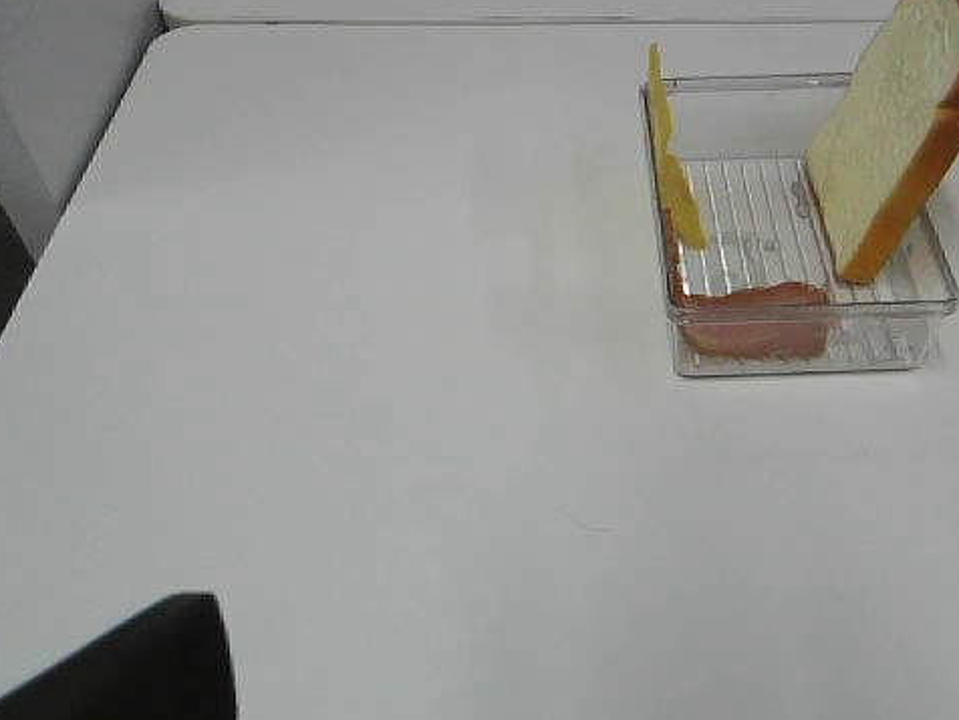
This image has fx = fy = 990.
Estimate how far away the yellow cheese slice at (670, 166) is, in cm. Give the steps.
Actual size ~ 9.1 cm
Opposite edges: (648, 82), (692, 247)
Size in the image = sqrt((692 - 648)**2 + (247 - 82)**2) = 171 px
Distance = focal length * actual size / size in the image = 990 * 9.1 / 171 = 52.7 cm
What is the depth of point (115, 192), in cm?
55.7
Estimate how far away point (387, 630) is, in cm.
38.7
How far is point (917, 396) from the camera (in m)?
0.473
